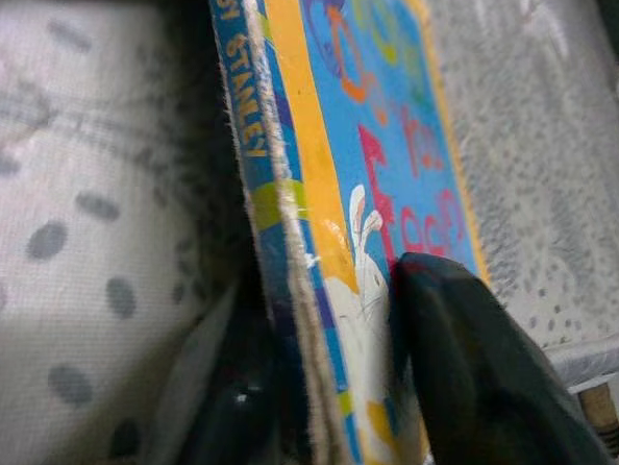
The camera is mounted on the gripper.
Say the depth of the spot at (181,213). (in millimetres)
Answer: 91 millimetres.
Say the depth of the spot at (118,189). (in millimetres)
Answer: 84 millimetres.
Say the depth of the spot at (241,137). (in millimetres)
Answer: 73 millimetres.
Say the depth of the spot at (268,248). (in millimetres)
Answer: 69 millimetres.
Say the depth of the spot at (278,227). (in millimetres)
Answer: 68 millimetres.
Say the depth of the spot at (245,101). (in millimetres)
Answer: 73 millimetres.
